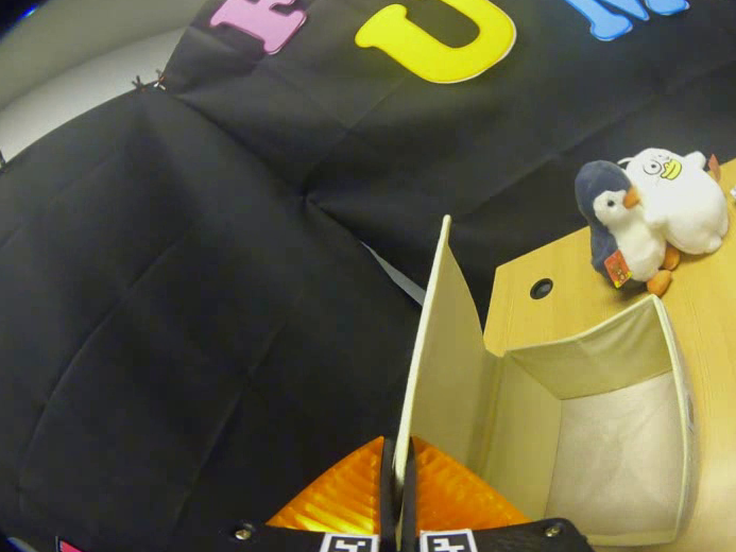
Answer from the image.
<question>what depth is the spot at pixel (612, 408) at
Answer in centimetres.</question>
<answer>The distance from the camera to the spot at pixel (612, 408) is 33.9 centimetres.</answer>
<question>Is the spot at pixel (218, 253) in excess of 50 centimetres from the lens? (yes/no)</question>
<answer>yes</answer>
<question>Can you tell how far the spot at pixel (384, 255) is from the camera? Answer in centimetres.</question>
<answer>The distance from the camera to the spot at pixel (384, 255) is 104.0 centimetres.</answer>
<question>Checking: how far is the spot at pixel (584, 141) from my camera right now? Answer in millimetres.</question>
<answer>From the viewpoint of this photo, the spot at pixel (584, 141) is 597 millimetres away.</answer>
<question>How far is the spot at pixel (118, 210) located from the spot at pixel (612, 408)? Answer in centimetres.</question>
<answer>The actual distance between the spot at pixel (118, 210) and the spot at pixel (612, 408) is close to 103.8 centimetres.</answer>
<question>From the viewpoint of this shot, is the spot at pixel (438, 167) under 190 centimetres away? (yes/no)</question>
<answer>yes</answer>
